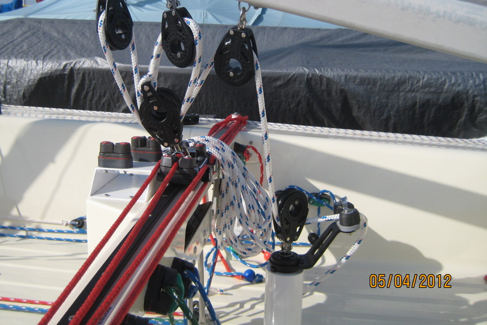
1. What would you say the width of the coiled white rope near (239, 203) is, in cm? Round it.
11 centimetres
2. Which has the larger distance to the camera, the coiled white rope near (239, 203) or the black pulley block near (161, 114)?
The coiled white rope
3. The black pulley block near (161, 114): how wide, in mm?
77 millimetres
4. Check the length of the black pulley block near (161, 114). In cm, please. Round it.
12 centimetres
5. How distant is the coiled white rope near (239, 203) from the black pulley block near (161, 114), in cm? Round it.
32 centimetres
